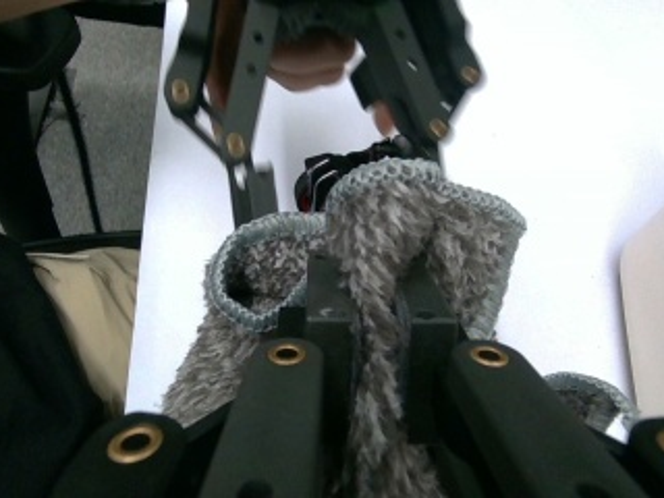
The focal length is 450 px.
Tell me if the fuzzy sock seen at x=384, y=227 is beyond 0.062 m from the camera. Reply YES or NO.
YES
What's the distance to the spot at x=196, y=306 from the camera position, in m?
about 0.258 m
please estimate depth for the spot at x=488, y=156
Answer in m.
about 0.336 m
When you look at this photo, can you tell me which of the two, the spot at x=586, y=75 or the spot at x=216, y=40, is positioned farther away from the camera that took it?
the spot at x=586, y=75
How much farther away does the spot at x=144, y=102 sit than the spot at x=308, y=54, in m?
about 1.095 m
